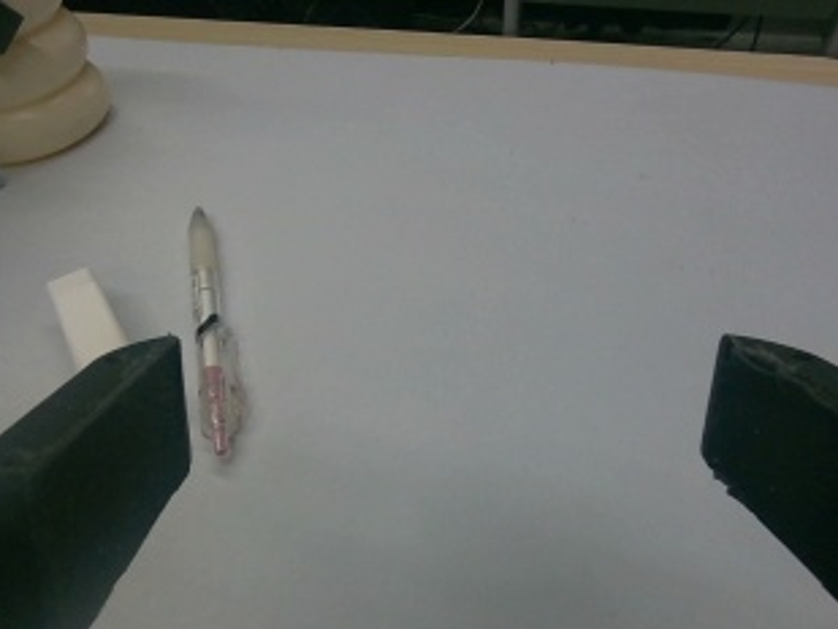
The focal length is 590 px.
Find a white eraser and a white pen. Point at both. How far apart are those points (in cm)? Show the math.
White eraser: at (93, 332), depth ≈ 22.3 cm
White pen: at (221, 394), depth ≈ 21.3 cm
Gap in the image plane ≈ 5.6 cm
Depth gap = 22.3 − 21.3 = 1.0 cm
Total distance = √(gap in the image plane² + depth gap²) = √(5.6² + 1.0²) = 5.7 cm
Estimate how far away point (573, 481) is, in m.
0.185
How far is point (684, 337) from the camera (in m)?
0.221
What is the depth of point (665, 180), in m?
0.289
